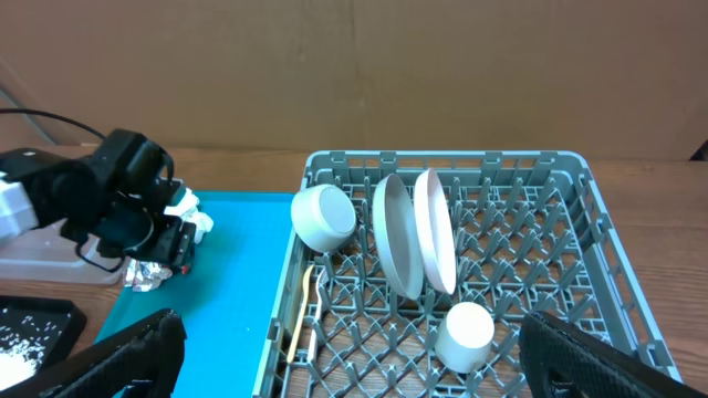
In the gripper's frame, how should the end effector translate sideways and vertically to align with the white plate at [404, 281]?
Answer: 2.8 in to the right, then 9.3 in down
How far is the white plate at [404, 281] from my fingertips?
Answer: 16.2 in
